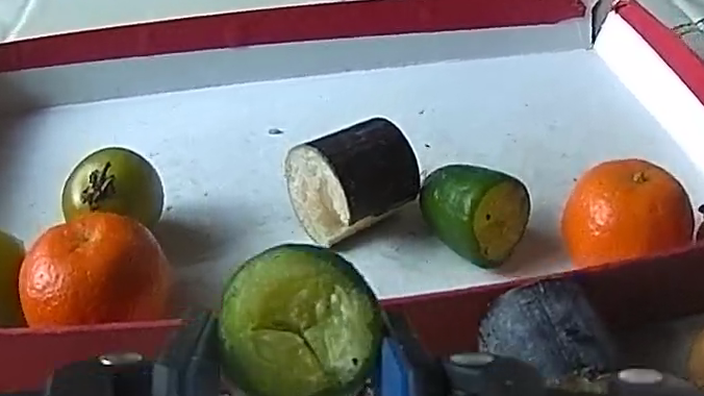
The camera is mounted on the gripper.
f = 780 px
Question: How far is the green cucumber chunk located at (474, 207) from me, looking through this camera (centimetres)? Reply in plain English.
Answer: Roughly 23.1 centimeters from the viewpoint.

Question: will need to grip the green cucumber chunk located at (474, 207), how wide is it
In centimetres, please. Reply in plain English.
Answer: About 3.7 centimeters, judging by the image.

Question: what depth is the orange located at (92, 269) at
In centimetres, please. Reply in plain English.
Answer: That's 20.4 centimeters.

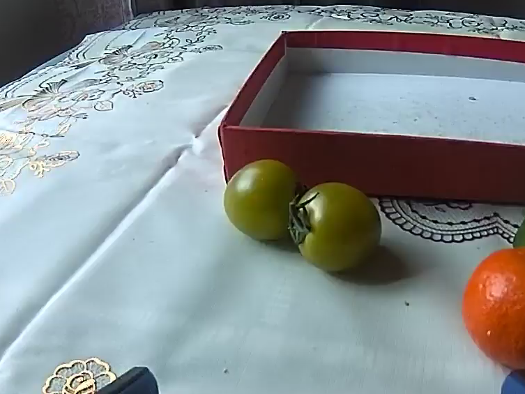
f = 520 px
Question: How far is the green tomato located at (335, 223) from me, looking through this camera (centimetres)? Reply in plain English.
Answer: Roughly 19.0 centimeters from the viewpoint.

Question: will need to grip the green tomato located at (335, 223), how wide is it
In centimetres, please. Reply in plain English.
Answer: About 3.3 centimeters, judging by the image.

